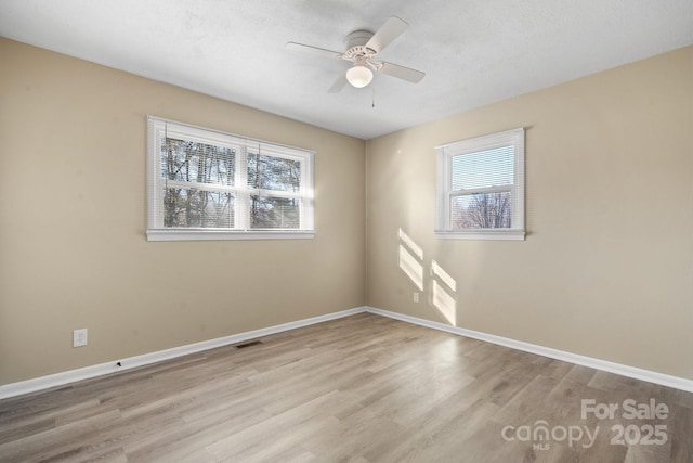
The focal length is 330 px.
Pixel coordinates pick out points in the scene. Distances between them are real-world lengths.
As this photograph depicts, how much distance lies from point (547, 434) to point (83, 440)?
8.90ft

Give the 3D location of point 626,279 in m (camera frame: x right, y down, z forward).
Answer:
(2.36, 0.40, 2.77)

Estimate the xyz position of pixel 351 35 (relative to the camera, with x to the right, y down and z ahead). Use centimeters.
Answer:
(3, -138, 231)

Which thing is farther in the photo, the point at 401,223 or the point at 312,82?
the point at 401,223

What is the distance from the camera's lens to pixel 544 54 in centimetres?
263

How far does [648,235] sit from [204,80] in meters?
4.09

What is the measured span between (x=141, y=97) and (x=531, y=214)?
3.91 metres

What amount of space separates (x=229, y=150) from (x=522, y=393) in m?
3.54

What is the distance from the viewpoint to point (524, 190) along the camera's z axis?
3.37 m

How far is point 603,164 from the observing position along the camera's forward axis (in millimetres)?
2883

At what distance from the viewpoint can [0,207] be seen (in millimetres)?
2363

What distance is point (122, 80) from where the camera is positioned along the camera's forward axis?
2891 millimetres

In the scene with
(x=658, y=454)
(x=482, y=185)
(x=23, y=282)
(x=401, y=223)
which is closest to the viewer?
(x=658, y=454)

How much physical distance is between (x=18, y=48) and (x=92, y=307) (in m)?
2.04

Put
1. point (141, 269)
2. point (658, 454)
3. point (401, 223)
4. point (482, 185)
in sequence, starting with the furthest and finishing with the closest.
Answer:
point (401, 223) → point (482, 185) → point (141, 269) → point (658, 454)

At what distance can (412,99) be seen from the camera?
3.50 meters

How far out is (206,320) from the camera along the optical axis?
3.38 m

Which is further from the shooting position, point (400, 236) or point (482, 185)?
point (400, 236)

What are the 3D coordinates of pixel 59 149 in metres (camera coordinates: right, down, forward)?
(-2.27, -0.65, 2.59)

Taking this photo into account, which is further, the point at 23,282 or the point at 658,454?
the point at 23,282

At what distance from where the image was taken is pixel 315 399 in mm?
2357

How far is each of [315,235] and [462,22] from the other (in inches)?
113

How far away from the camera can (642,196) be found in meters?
2.70
